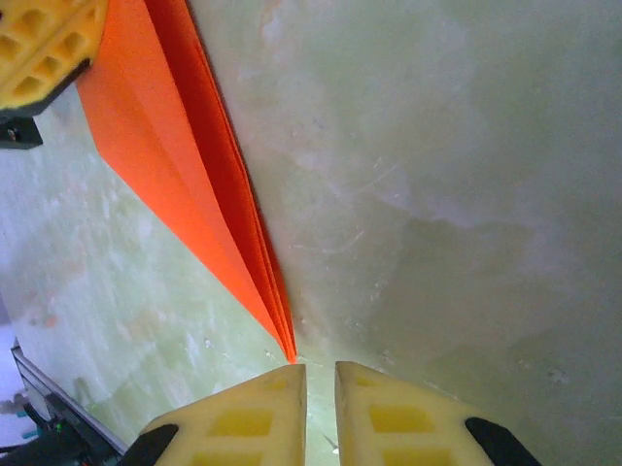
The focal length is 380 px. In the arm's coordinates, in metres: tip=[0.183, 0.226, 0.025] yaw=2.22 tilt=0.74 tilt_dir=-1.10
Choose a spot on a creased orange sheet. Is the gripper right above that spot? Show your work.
Creased orange sheet: pixel (154, 109)
Where the gripper would land: (356, 353)
Error right in the picture ~ -0.080 m
Error up in the picture ~ 0.065 m
Picture right, in the arm's axes = (cos(yaw), sin(yaw)) = (cos(2.22), sin(2.22)) = (-0.605, 0.797)
Picture up, in the arm's axes = (-sin(yaw), cos(yaw)) = (-0.797, -0.605)
Move = error right * picture right + error up * picture up = -0.080 * (-0.605, 0.797) + 0.065 * (-0.797, -0.605) = (-0.003, -0.103) m
Goal = tip + move = (0.183, 0.226) + (-0.003, -0.103) = (0.180, 0.123) m
Length of the move = sqrt((-0.003)**2 + (-0.103)**2) = 0.103 m
Lined up (within 0.02 m)? 0.103 >= 0.02, so no
